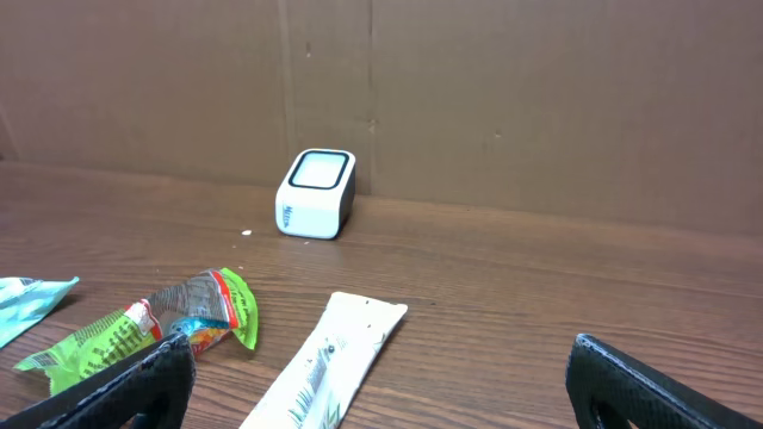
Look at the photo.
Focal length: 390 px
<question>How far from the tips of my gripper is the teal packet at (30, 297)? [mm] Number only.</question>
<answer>426</answer>
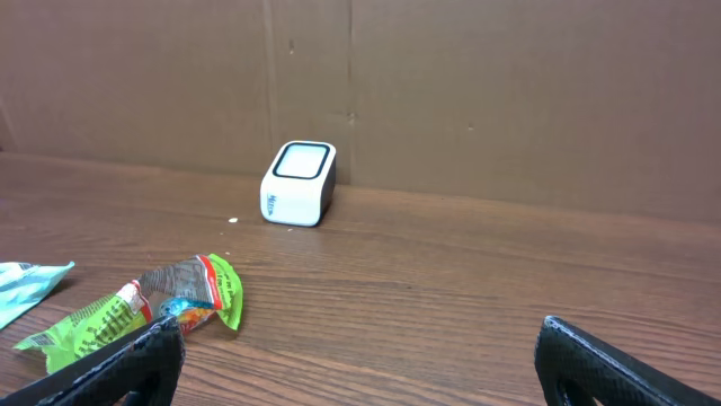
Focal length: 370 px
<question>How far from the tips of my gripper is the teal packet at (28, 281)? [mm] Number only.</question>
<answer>434</answer>
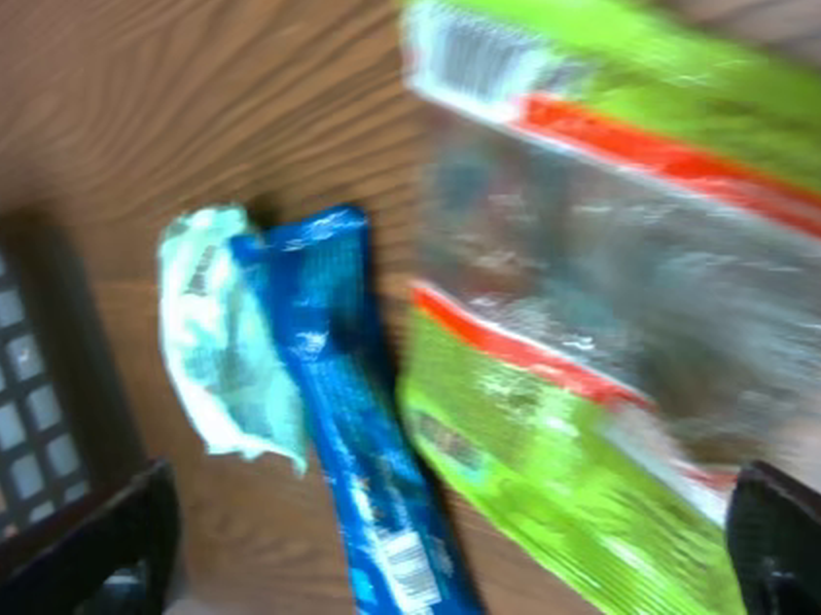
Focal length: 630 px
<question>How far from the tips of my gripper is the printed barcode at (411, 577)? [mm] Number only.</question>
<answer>194</answer>
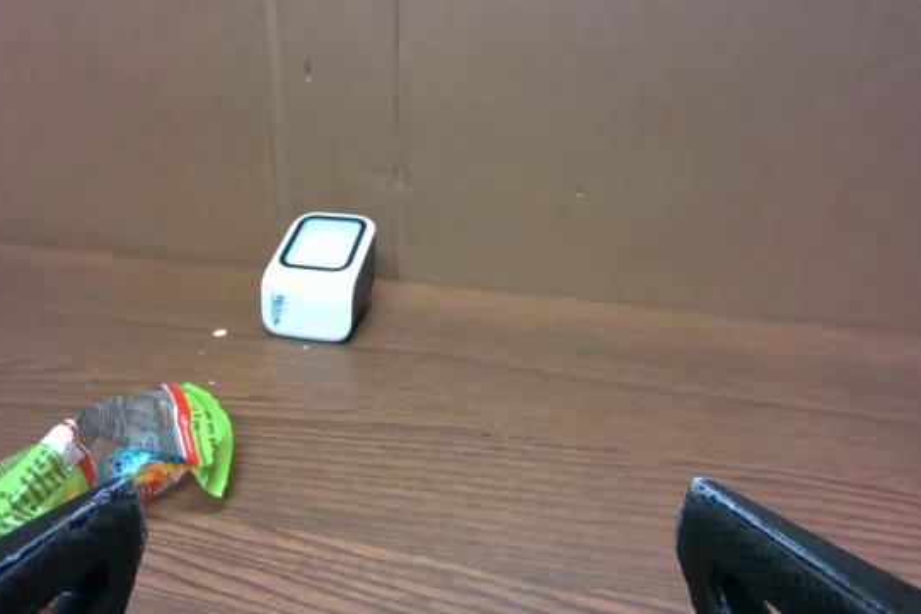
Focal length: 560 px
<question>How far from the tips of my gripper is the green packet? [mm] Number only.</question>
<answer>287</answer>
